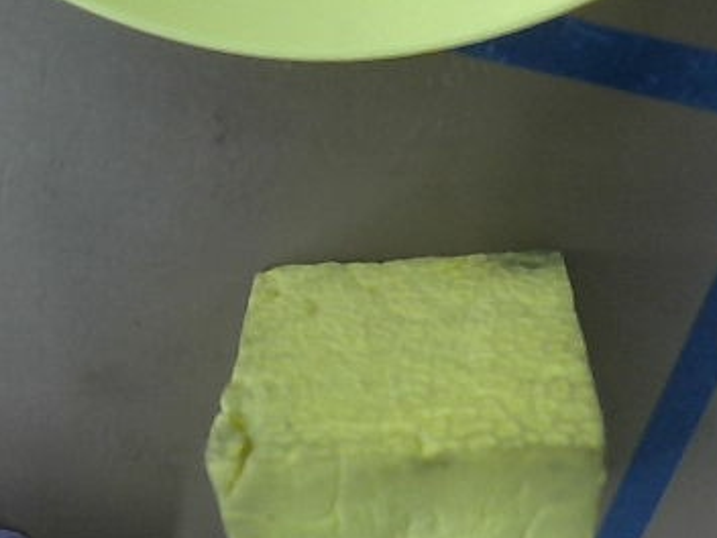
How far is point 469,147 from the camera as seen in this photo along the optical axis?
17.3 centimetres

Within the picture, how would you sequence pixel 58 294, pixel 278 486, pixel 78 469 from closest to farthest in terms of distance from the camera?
pixel 278 486
pixel 58 294
pixel 78 469

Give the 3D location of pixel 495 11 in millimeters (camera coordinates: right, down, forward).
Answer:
(21, -39, 144)

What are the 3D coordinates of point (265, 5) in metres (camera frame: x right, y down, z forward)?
(-0.014, -0.041, 0.148)

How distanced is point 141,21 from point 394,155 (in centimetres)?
5.2

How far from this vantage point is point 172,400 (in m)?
0.202

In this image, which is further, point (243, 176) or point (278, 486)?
point (243, 176)

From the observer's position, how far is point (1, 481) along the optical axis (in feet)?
0.707

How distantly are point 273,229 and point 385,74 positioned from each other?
3.7cm

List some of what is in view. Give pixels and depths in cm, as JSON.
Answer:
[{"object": "yellow block", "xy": [408, 490], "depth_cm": 13.5}]

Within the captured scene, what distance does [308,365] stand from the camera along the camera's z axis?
6.03 inches

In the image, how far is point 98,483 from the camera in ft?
0.702

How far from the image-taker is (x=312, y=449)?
5.29 inches

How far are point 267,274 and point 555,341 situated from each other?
0.059 meters

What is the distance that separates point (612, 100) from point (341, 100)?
4.8 cm

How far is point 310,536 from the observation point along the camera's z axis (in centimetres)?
13.9

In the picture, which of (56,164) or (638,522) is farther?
(638,522)

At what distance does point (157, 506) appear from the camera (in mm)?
216
